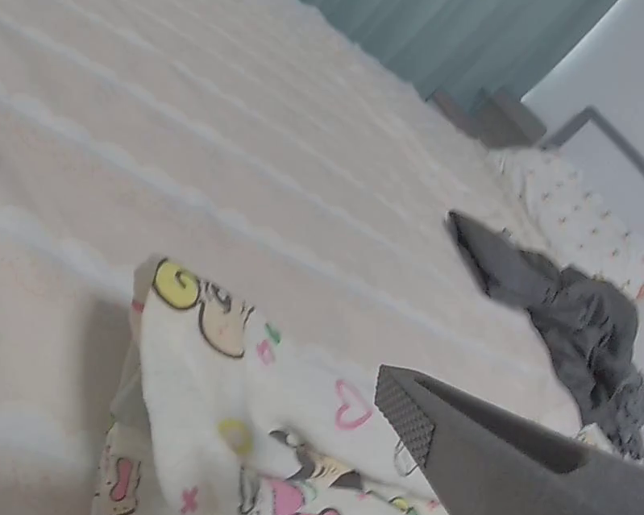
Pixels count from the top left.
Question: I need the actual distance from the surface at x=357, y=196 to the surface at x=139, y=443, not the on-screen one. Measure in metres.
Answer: Just about 0.347 m.

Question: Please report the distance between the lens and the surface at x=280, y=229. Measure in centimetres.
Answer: I'd say 29.9 cm.

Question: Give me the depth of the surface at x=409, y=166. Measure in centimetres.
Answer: Estimated at 65.6 cm.

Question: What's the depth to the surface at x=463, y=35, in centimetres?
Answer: The camera is 158.9 cm from the surface at x=463, y=35.

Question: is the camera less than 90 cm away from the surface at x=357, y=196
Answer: yes

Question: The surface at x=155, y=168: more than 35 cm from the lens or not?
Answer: no

